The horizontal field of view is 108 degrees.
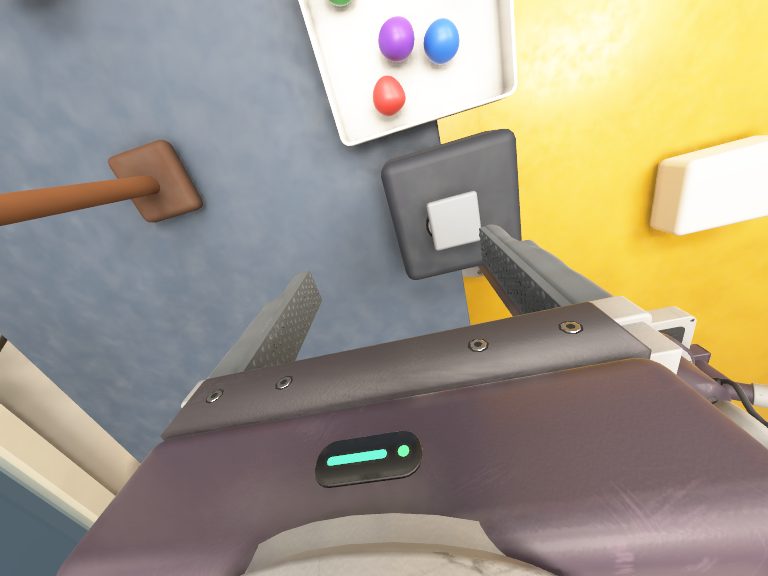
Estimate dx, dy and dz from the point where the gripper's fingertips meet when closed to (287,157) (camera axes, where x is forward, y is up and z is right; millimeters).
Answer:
(227, 177, -149)

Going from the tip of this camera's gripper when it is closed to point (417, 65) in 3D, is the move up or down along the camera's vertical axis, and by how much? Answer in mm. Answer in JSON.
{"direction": "up", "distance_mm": 267}

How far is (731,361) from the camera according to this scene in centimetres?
164.2

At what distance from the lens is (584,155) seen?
117.6cm

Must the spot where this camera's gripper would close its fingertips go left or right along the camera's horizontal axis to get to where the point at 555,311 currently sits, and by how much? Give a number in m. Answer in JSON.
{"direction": "right", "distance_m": 0.035}

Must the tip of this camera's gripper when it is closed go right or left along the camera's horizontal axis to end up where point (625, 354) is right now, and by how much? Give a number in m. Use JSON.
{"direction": "right", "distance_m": 0.039}

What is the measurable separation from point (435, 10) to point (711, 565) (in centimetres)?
46.8

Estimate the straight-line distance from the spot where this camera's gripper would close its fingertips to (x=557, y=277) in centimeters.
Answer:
10.1

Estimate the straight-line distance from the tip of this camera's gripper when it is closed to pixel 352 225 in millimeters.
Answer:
290

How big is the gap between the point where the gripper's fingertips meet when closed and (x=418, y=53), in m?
0.325

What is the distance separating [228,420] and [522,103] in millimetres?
1402

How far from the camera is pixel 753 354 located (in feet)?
5.301

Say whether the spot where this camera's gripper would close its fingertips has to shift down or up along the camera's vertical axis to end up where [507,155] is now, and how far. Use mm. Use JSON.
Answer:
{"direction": "up", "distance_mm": 136}

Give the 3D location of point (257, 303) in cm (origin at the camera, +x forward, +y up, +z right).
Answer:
(52.7, -2.9, -23.7)

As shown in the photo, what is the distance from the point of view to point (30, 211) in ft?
0.867

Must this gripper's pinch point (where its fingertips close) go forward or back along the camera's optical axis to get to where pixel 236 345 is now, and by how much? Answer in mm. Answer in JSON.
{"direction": "back", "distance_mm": 63}

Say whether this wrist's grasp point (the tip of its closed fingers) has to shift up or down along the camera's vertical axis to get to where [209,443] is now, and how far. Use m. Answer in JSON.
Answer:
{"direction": "down", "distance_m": 0.048}

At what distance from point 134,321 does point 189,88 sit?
0.441m

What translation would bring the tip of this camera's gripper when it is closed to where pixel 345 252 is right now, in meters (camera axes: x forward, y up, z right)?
(0.292, 0.046, -0.073)

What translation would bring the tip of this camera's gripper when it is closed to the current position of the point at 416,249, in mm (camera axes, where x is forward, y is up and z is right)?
(187, 37, 36)
